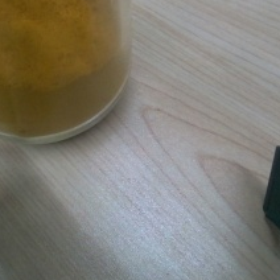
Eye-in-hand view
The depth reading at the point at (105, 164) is 118 mm.
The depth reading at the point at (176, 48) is 143 mm.
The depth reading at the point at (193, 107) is 132 mm.
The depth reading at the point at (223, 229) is 110 mm.
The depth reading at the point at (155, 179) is 116 mm.
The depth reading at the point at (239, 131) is 130 mm.
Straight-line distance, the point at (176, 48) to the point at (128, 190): 74 mm.
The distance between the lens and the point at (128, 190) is 114 mm.
